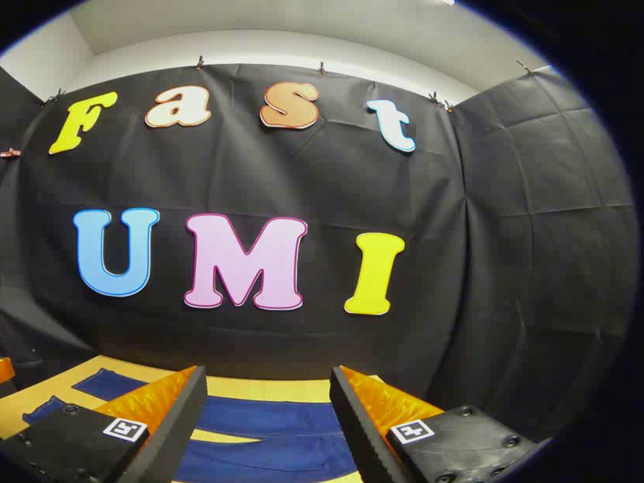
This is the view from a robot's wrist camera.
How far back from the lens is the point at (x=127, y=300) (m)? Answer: 0.578
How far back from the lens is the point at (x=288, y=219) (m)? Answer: 0.710
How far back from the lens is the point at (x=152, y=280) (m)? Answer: 0.607
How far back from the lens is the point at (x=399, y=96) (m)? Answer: 0.834
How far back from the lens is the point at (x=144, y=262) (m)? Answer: 0.593
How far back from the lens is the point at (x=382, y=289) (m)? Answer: 0.790
